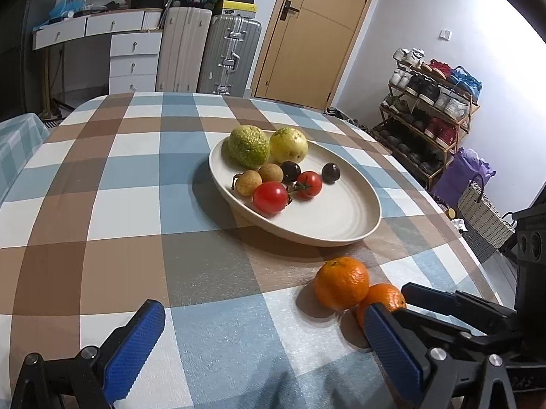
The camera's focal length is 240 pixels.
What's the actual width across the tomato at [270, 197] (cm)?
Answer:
3.7cm
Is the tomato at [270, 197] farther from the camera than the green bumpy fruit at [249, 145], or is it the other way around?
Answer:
the green bumpy fruit
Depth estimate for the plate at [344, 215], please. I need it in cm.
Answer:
29.7cm
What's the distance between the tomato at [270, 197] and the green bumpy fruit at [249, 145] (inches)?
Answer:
3.3in
